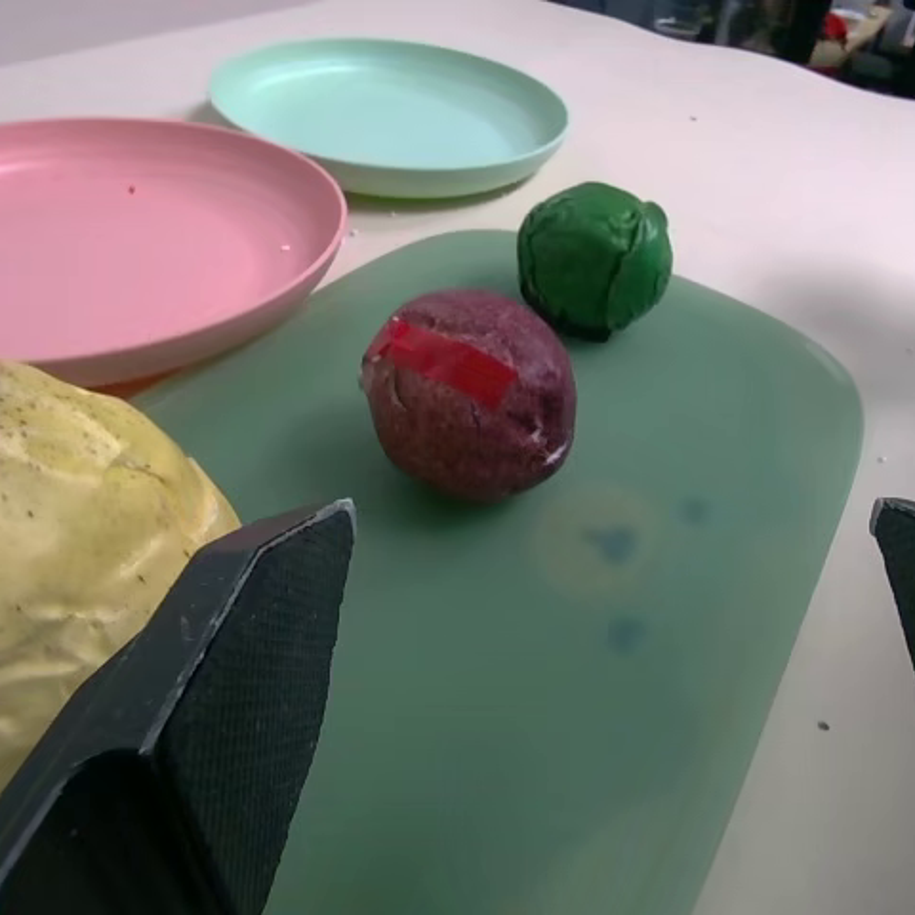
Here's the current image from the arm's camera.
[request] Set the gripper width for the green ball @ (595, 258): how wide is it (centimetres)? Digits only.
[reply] 5.4
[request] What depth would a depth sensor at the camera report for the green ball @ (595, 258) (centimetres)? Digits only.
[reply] 25.6
